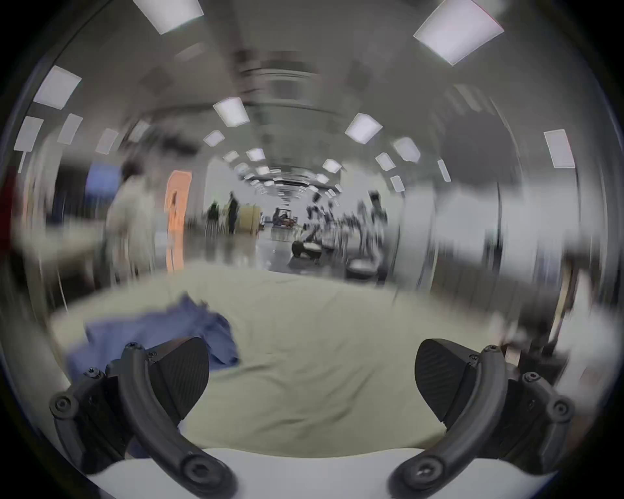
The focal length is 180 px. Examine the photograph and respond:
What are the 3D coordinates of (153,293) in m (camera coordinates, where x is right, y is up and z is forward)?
(-0.520, -0.142, 0.447)

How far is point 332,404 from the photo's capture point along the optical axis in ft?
1.087

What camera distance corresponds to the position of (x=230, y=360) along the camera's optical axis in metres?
0.363

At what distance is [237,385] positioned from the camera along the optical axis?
304 millimetres

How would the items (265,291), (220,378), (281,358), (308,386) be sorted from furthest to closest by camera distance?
(265,291) → (281,358) → (308,386) → (220,378)

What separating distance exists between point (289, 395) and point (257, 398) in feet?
0.247

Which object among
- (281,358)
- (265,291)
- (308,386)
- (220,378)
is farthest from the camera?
(265,291)

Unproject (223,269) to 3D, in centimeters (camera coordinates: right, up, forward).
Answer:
(-49.1, -10.5, 94.7)

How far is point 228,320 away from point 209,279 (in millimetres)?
316

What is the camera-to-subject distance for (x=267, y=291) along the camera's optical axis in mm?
870

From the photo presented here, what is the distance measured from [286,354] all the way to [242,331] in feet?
0.488

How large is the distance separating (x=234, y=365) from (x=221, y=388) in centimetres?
7.9

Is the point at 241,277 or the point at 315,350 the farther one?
the point at 241,277

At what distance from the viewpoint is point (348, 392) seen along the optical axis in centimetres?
38.9

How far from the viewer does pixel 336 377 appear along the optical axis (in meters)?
0.440

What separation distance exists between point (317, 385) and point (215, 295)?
0.486 m

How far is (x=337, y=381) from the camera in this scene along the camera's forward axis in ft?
1.382

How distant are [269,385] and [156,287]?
0.502m

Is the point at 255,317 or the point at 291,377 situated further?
the point at 255,317

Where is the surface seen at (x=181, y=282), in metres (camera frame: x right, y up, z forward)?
(-0.516, -0.129, 0.604)

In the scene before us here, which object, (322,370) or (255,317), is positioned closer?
(322,370)

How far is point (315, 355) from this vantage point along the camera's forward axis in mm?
516

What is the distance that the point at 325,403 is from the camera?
0.331m
